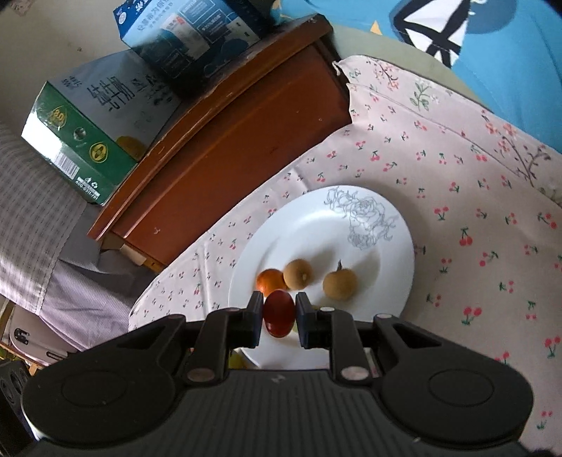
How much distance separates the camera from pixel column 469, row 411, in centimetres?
Approx. 3.5 centimetres
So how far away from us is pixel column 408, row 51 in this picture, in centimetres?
Approx. 15.6 centimetres
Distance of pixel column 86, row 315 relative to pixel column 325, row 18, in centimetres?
Approx. 80.5 centimetres
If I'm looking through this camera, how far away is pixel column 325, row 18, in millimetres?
Approx. 241 millimetres
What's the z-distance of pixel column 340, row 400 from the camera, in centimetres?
Approx. 4.7 centimetres
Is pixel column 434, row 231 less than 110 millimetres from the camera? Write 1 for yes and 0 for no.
0
